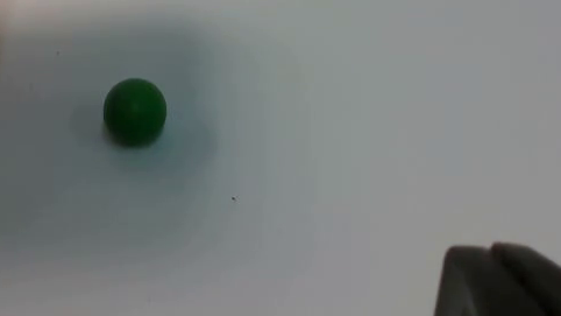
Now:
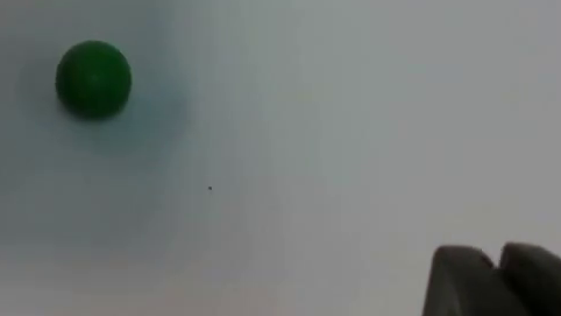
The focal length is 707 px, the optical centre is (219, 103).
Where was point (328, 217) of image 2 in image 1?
[338, 222]
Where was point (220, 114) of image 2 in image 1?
[242, 143]
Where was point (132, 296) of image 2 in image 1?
[165, 284]
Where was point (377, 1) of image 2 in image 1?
[374, 59]
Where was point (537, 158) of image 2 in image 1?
[518, 176]
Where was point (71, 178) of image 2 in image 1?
[113, 191]
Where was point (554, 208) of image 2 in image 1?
[536, 215]
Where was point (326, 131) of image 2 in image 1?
[333, 155]
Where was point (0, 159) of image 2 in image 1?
[53, 176]
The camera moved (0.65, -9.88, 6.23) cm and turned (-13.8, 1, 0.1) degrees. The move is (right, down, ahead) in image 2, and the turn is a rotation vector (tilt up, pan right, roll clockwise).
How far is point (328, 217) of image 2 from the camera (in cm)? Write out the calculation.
Match in image 1: (338, 222)
Lens distortion: small
Without the rotation = (338, 222) rotated by (13.8, -1, -0.1) degrees = (324, 50)
Disparity in y = 50 - 217 = -167 px
Pixels from centre = 50 - 103 = -53 px
Depth = (focal length · move down - pixels from centre · move ahead) / disparity = (707 · (-9.88) - (-53) · 6.23) / (-167) = (-6985.16 - (-330.19)) / (-167) = -6654.97 / (-167) = 39.9 cm
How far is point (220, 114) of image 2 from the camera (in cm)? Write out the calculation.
Match in image 1: (242, 143)
Lens distortion: small
Without the rotation = (242, 143) rotated by (13.8, -1, -0.1) degrees = (230, -29)
Disparity in y = -29 - 114 = -143 px
Pixels from centre = -29 - 103 = -132 px
Depth = (focal length · move down - pixels from centre · move ahead) / disparity = (707 · (-9.88) - (-132) · 6.23) / (-143) = (-6985.16 - (-822.36)) / (-143) = -6162.8 / (-143) = 43.1 cm
